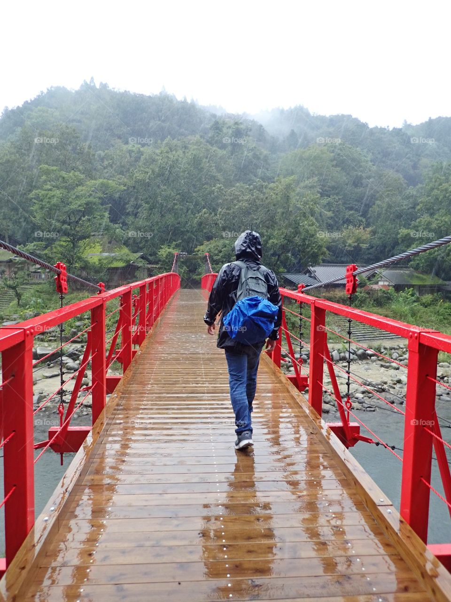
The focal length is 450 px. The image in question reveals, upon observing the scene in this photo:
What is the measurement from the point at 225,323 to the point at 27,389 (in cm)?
121

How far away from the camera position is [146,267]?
98.7 feet

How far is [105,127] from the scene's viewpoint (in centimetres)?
6144

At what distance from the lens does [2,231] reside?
103 feet

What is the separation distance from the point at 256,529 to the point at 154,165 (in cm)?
3556

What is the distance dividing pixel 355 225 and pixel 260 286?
131ft

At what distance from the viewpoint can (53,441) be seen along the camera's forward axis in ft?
10.0

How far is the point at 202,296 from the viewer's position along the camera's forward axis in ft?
50.9

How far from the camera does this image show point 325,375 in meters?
15.2

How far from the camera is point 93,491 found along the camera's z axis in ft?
6.86

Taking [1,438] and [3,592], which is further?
[1,438]

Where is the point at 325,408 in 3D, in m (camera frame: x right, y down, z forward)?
(2.75, 2.96, 12.34)

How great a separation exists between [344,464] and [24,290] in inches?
979

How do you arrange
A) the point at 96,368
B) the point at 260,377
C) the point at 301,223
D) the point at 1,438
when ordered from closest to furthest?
the point at 1,438
the point at 96,368
the point at 260,377
the point at 301,223

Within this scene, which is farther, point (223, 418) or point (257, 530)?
point (223, 418)

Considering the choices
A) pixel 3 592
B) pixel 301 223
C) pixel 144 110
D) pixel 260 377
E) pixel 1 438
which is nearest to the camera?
pixel 3 592

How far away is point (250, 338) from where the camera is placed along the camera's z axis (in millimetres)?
2504

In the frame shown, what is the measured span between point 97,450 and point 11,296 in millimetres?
23890

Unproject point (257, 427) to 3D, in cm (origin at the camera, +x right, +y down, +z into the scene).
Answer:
(21, 85, 302)

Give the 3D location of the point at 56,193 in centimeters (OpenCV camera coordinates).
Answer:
(-958, -612, 2553)

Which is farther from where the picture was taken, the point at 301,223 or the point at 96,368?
the point at 301,223

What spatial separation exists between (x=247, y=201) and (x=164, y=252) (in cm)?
782

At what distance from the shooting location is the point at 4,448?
1.57 meters
